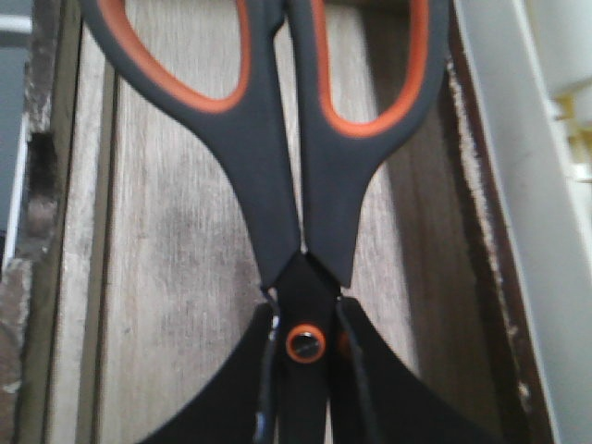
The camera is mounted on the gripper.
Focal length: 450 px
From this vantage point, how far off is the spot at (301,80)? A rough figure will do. Roughly 11 centimeters from the viewpoint.
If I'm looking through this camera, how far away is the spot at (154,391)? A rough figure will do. That's 19 centimeters.
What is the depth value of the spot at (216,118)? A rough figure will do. The depth is 10 centimeters.
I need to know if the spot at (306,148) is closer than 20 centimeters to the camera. yes
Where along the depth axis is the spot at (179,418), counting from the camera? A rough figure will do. About 7 centimeters.
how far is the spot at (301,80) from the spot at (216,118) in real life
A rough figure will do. Approximately 2 centimeters.
